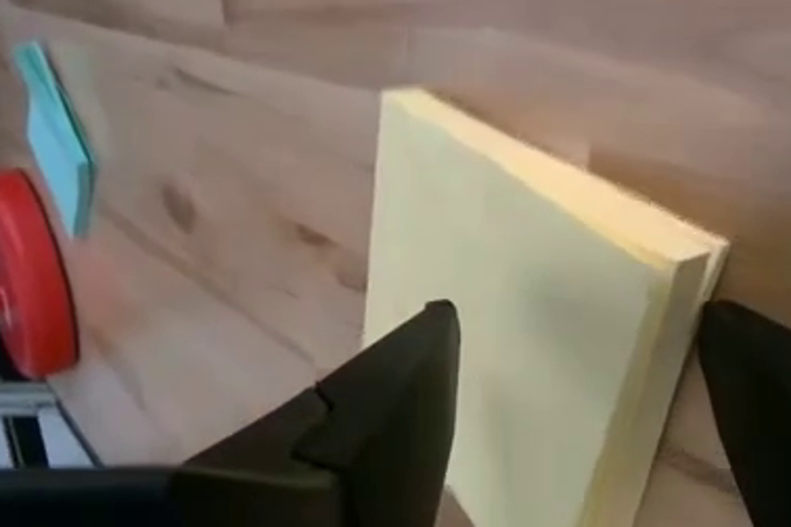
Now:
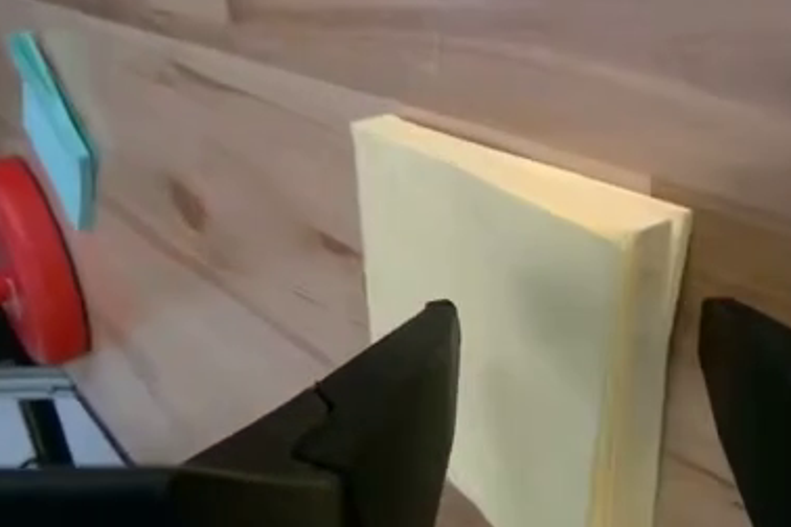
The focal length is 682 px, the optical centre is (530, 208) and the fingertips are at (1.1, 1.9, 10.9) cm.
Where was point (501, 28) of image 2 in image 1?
[468, 19]
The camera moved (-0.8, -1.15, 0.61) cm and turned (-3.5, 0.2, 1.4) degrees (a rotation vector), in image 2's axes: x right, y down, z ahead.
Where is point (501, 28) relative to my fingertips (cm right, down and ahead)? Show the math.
Same point in image 1: (468, 19)
Lens distortion: small
With the camera's turn undone = (468, 19) rotated by (3.5, -0.2, -1.4) degrees = (459, -25)
Shift in y = -25 - 28 = -53 px
Pixels from centre = -25 - 208 = -233 px
Depth = (focal length * move down - pixels from centre * move ahead) / shift = (682 * (-1.15) - (-233) * 0.61) / (-53) = (-784.3 - (-142.13)) / (-53) = -642.17 / (-53) = 12.1 cm
Right of the camera = (x - centre x) * depth / focal length = (501 - 530) * 12.1 / 682 = -0.5 cm
Down from the camera = (y - centre y) * depth / focal length = (28 - 208) * 12.1 / 682 = -3.2 cm
From the fingertips = (right, down, depth) - fingertips = (-0.5, -3.2, 12.1) - (1.1, 1.9, 10.9) = (-1.6, -5.1, 1.2) cm
Between the fingers? no
